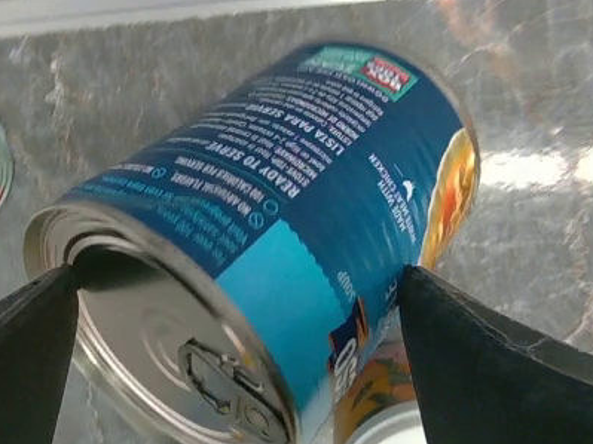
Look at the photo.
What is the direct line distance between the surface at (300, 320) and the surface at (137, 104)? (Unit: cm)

About 15.7 centimetres.

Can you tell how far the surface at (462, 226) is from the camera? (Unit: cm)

About 23.4 centimetres.

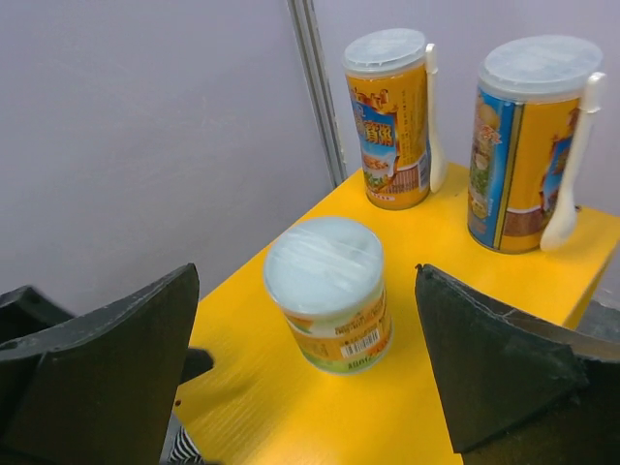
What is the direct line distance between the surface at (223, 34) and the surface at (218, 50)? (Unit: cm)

About 2.6 centimetres.

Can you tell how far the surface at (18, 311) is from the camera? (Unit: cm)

About 20.6 centimetres.

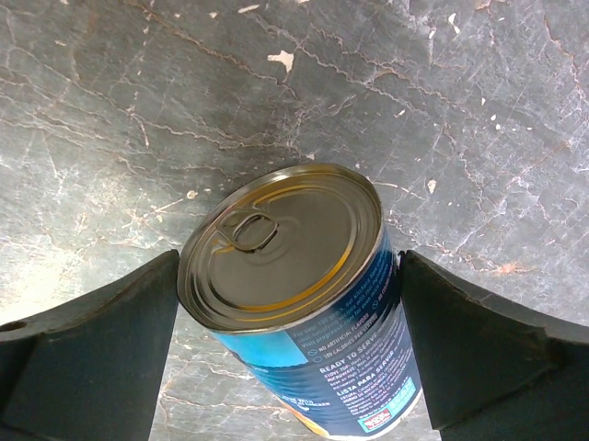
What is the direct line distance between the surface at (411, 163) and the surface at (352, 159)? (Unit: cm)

About 3.5 centimetres.

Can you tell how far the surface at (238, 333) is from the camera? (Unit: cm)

About 11.9 centimetres.

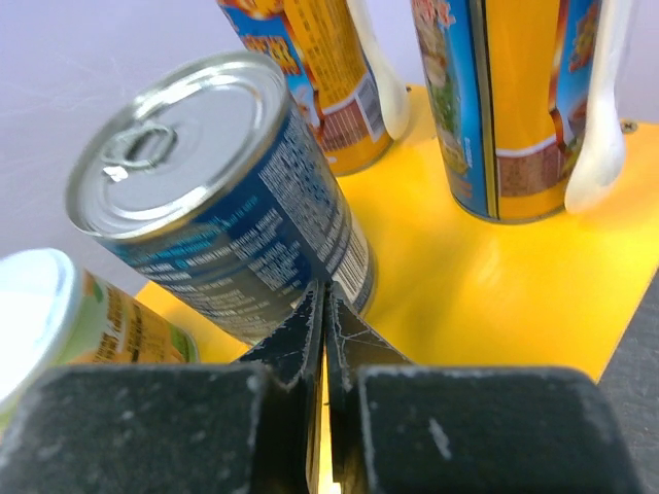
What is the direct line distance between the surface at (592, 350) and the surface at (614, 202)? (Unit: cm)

About 7.3 centimetres.

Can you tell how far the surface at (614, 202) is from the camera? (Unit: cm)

About 18.1 centimetres.

